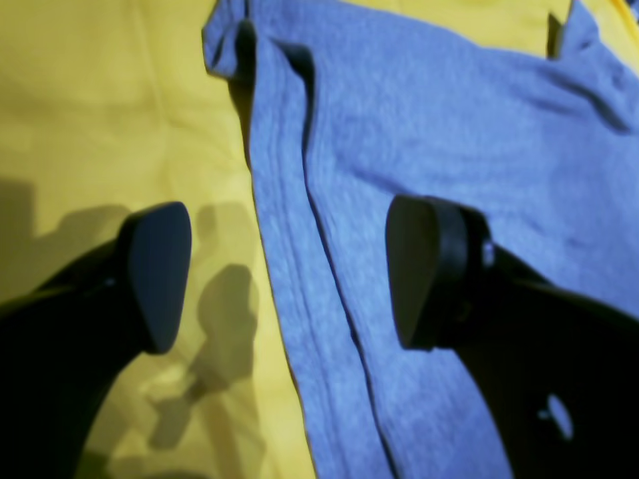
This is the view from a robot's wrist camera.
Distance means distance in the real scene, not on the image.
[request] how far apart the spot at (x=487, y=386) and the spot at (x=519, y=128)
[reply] 332mm.
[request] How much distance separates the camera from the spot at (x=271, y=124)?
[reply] 213mm.
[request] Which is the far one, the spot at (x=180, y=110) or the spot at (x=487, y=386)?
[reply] The spot at (x=180, y=110).
